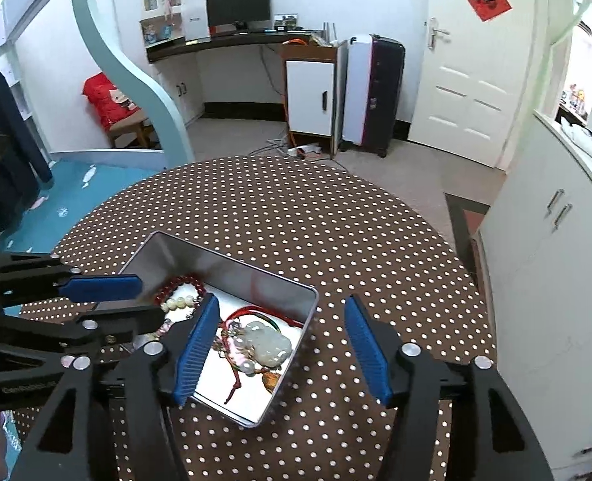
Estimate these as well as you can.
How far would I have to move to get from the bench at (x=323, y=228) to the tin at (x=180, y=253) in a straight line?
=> 0.152 m.
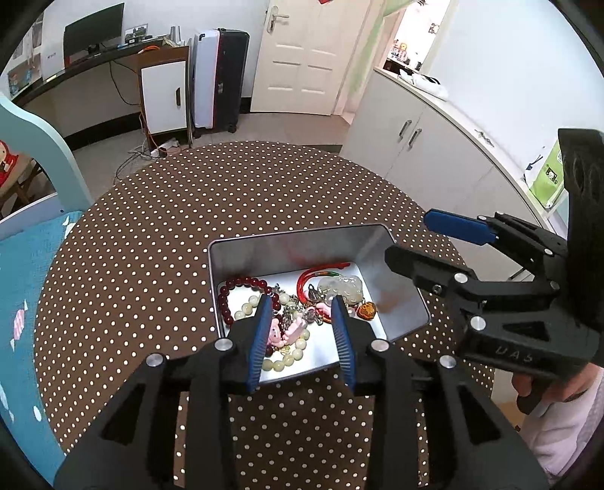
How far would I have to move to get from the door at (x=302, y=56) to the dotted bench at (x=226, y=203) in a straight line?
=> 1.933 m.
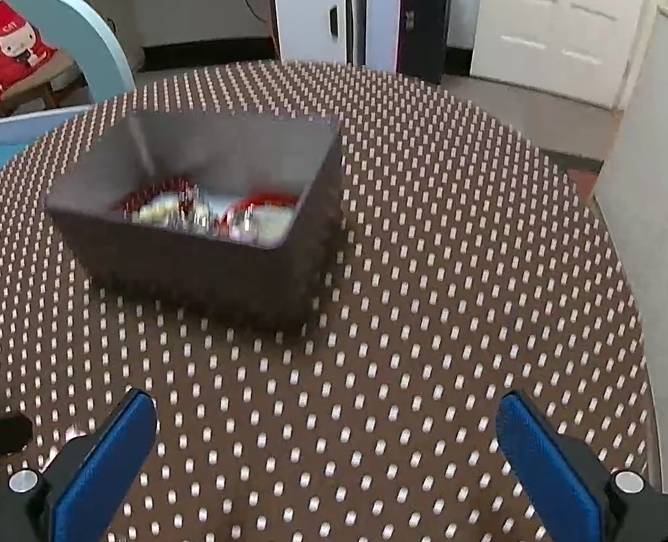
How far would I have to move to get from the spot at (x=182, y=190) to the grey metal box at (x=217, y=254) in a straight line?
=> 0.124 m.
